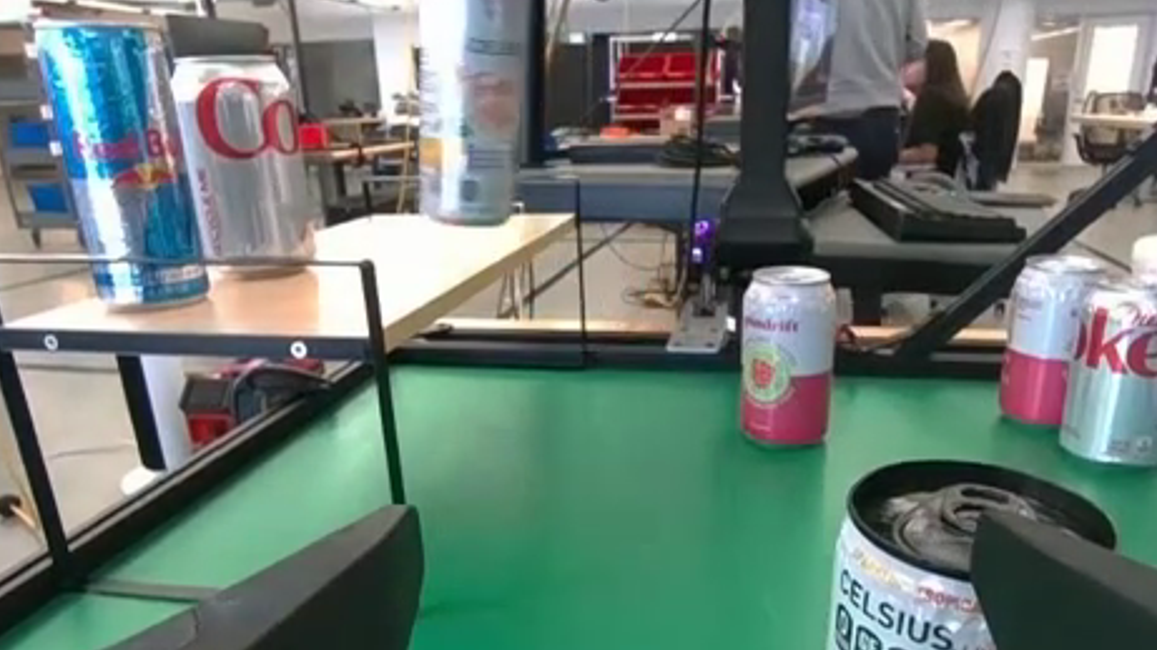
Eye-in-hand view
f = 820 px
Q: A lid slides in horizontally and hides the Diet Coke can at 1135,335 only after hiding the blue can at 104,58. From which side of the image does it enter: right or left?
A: Left
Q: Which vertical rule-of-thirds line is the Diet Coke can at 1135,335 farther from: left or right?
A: Left
